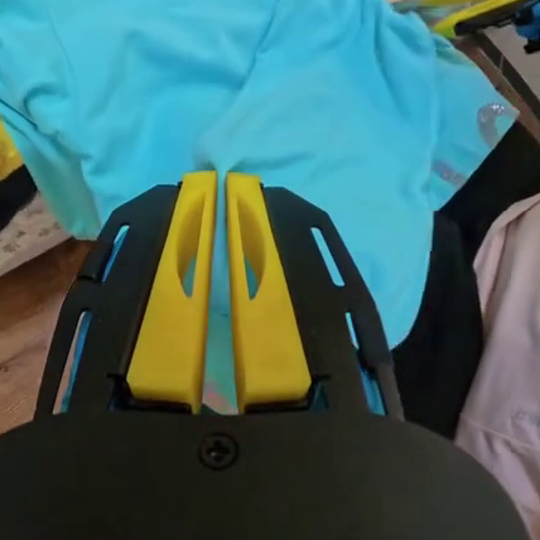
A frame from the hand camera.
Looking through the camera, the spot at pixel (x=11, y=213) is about 14.0 in away.
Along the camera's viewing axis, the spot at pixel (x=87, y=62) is 10.7 in out.
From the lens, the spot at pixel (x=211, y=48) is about 14.1 in away.
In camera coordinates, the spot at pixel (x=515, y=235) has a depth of 12.2 in.
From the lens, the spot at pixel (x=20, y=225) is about 18.2 in away.
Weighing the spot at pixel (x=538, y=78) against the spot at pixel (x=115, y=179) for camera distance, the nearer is the spot at pixel (x=115, y=179).
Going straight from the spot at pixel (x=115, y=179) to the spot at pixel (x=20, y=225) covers 11.7 in.
